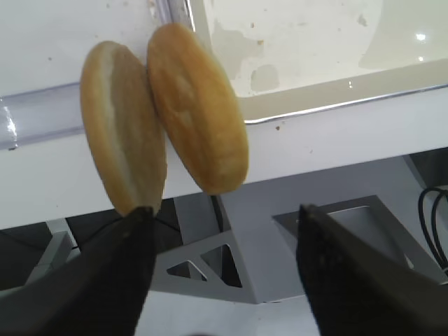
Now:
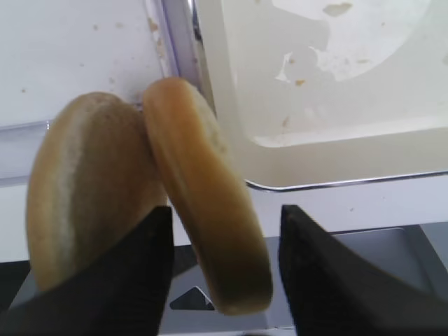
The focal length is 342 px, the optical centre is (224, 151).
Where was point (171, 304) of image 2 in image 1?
[167, 270]
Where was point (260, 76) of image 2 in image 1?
[230, 39]
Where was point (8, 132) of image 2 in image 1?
[35, 96]
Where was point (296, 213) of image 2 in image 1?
on the gripper
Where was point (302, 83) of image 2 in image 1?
[261, 43]
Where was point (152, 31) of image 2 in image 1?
[149, 7]
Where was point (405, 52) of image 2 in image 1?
[330, 16]
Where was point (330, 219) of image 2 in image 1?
[295, 161]
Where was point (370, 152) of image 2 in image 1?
[316, 93]
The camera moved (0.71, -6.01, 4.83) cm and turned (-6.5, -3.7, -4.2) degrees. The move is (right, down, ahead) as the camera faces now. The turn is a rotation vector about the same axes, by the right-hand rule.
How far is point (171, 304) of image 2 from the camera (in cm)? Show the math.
In image 1: (167, 270)
Lens distortion: small
With the camera's turn undone = (167, 270) rotated by (6.5, 3.7, 4.2) degrees = (184, 224)
Disparity in y = 224 - 304 = -80 px
Pixels from centre = 224 - 151 = 73 px
Depth = (focal length * move down - pixels from centre * move ahead) / disparity = (342 * (-6.01) - 73 * 4.83) / (-80) = (-2055.42 - 352.59) / (-80) = -2408.01 / (-80) = 30.1 cm
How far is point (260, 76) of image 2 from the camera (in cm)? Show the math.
In image 1: (230, 39)
Lens distortion: small
With the camera's turn undone = (230, 39) rotated by (6.5, 3.7, 4.2) degrees = (263, -5)
Disparity in y = -5 - 76 = -81 px
Pixels from centre = -5 - 151 = -156 px
Depth = (focal length * move down - pixels from centre * move ahead) / disparity = (342 * (-6.01) - (-156) * 4.83) / (-81) = (-2055.42 - (-753.48)) / (-81) = -1301.94 / (-81) = 16.1 cm
